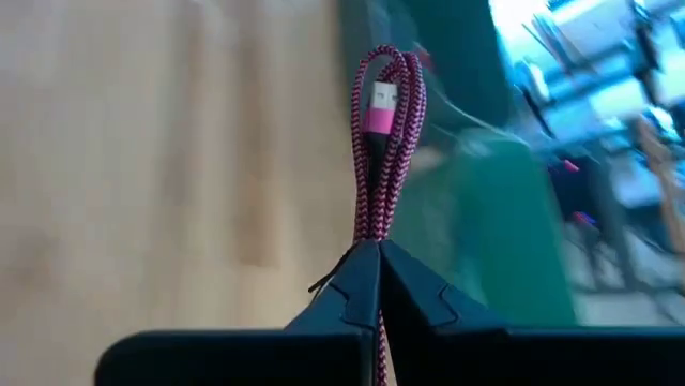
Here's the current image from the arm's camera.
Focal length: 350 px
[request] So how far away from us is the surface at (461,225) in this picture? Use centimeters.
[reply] 48.1 cm
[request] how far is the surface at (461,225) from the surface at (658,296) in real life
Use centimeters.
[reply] 287.3 cm
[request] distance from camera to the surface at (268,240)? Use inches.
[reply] 11.5 in
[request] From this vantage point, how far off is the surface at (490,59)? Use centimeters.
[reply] 45.0 cm
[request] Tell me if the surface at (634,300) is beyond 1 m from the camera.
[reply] yes
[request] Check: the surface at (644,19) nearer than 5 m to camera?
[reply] yes
